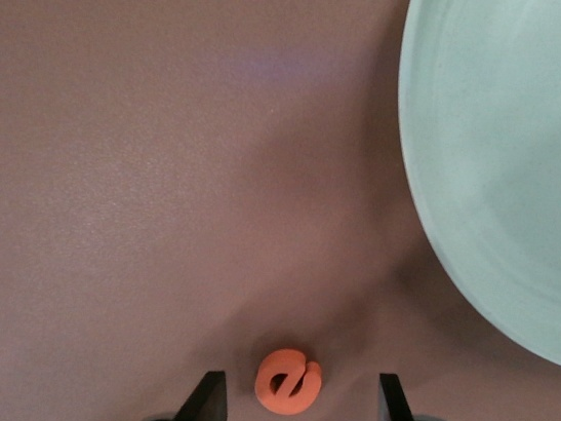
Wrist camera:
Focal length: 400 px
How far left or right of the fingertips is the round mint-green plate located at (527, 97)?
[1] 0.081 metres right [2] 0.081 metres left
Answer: [1] 0.081 metres right
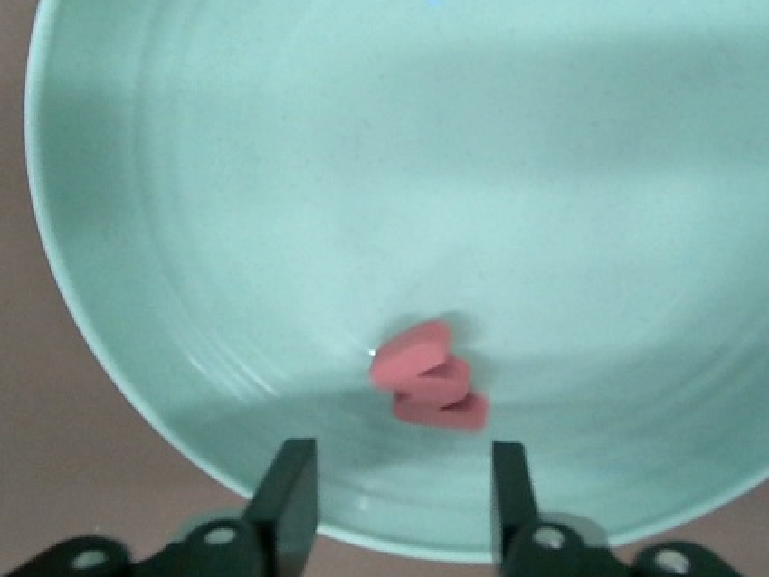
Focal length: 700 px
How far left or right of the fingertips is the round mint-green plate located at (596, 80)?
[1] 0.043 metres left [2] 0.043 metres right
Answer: [2] 0.043 metres right
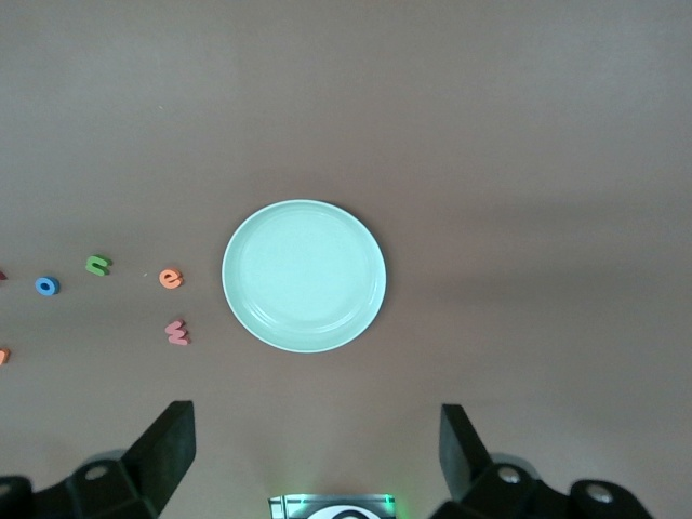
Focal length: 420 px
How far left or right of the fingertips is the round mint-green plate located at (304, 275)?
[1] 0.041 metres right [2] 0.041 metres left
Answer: [2] 0.041 metres left
